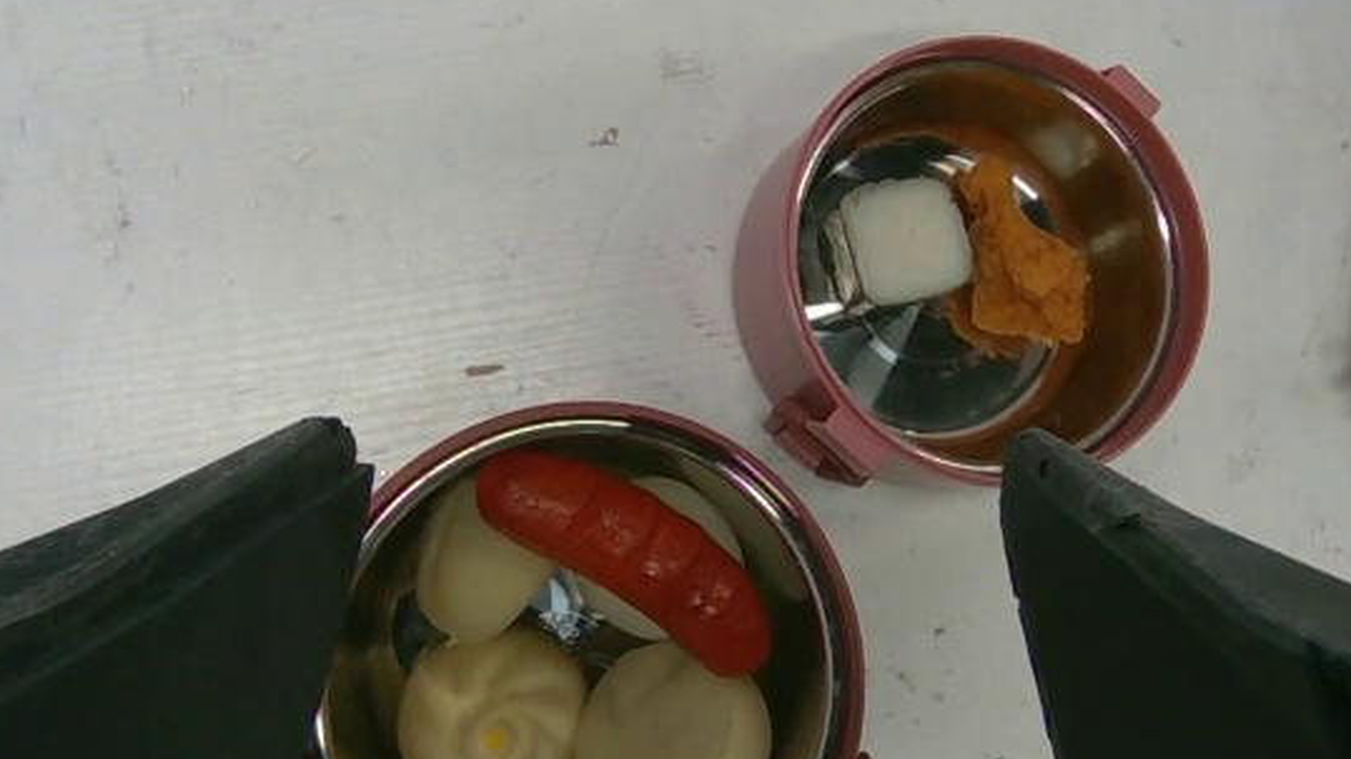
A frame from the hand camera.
Question: Can you measure the bowl near x=981, y=88 to the red sausage near x=560, y=507, in cm? Digits only.
Answer: 20.1

Question: Can the hand, opened 1 cm, get around the red sausage? (Y/N)
Answer: N

Question: How far does the red sausage extend at its longest, in cm? Digits only.
Answer: 9.2

